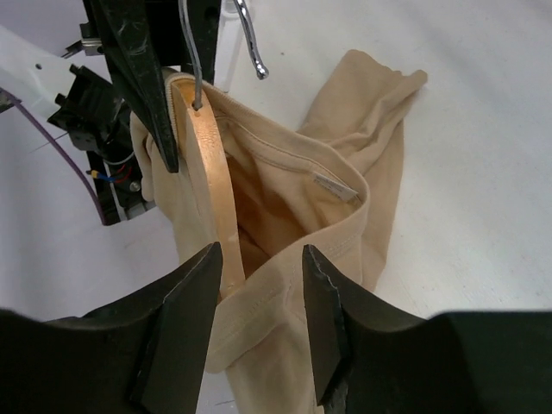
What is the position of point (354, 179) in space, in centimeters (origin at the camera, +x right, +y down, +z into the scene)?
(4.8, -2.0, 20.8)

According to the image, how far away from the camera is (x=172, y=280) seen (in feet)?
0.32

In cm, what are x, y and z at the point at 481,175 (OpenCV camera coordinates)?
(25.9, -4.6, 42.2)

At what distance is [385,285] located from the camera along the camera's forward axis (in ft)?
1.30

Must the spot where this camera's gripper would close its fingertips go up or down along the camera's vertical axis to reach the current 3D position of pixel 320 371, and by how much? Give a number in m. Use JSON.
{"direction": "down", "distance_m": 0.033}

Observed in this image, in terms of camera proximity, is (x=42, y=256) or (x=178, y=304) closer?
(x=178, y=304)

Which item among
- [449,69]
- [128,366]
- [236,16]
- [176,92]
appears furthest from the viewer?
[236,16]

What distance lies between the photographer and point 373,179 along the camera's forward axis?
447mm

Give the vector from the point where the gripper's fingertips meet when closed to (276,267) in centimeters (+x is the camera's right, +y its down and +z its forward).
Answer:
(0.6, 1.3, 3.1)

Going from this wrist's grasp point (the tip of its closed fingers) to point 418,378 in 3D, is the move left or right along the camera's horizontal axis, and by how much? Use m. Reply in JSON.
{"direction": "right", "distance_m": 0.025}

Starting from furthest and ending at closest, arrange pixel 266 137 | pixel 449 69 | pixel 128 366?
1. pixel 449 69
2. pixel 266 137
3. pixel 128 366

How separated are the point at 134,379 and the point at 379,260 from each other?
14.69 inches

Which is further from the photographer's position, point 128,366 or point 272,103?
point 272,103

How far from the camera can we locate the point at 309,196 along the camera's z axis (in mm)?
227

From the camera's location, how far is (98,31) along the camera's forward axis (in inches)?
7.12

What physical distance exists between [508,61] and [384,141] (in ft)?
0.72

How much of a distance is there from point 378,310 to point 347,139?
0.40m

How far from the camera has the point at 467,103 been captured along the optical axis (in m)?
0.46

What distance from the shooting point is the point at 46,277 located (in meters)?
0.50

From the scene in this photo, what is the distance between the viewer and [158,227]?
48.8cm

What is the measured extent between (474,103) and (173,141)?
444mm

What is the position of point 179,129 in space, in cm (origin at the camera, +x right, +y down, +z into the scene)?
(-5.2, -4.4, 18.1)

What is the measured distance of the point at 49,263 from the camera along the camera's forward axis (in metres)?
0.51

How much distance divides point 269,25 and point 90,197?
0.42m

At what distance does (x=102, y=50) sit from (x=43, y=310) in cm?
42.9

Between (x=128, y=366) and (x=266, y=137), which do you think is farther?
(x=266, y=137)

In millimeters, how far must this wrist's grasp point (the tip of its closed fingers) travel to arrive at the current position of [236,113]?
85
